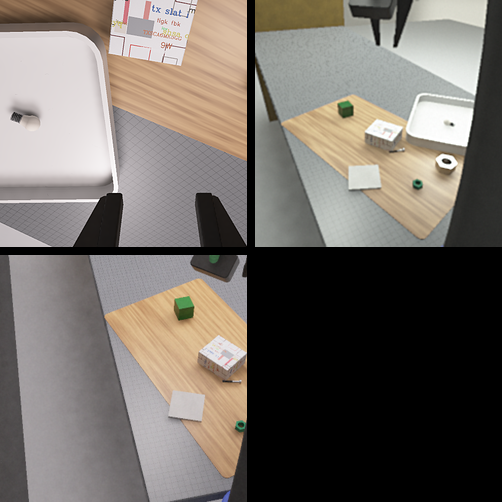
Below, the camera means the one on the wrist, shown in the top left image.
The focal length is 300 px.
i need the depth for the box at (151, 29)
[cm]
27.7 centimetres, roughly.
The tray at (27, 87) closer than the spot at (23, 239)? (yes/no)
Yes.
The bulb at (26, 121) is less than 60 centimetres from camera, true? (yes/no)
Yes.
distance from camera to the spot at (80, 112) in cm?
Close to 37.6 centimetres.
Give the 3D distance separating the spot at (80, 112) and the tray at (27, 87). [cm]
approx 6.7 centimetres
